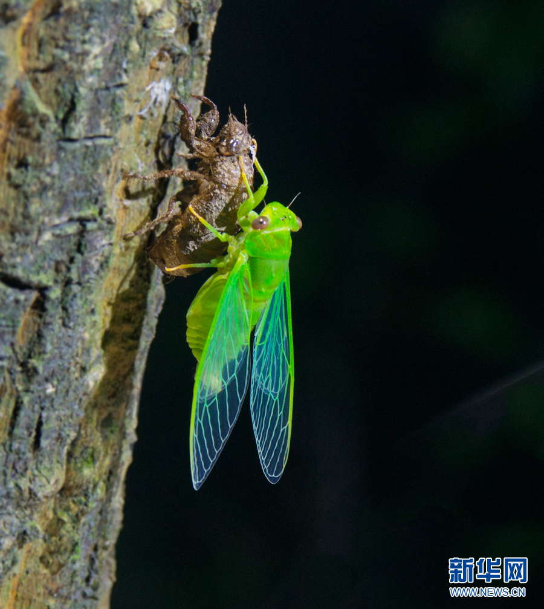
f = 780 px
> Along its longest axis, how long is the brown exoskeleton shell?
1.2 inches
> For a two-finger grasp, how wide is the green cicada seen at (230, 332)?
0.7 inches
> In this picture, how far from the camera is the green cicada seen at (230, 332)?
5.6 inches
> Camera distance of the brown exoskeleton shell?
5.3 inches
